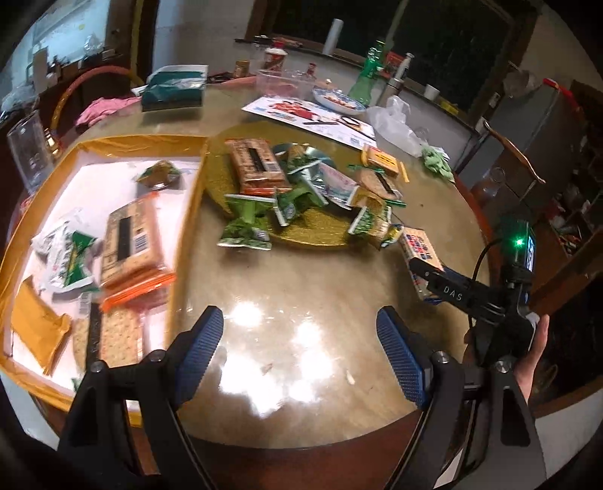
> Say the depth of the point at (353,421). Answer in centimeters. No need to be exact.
18 cm
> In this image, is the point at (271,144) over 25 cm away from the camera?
yes
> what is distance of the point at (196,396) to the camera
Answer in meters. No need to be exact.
0.16 m
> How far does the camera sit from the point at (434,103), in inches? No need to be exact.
47 in
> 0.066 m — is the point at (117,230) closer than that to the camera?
no
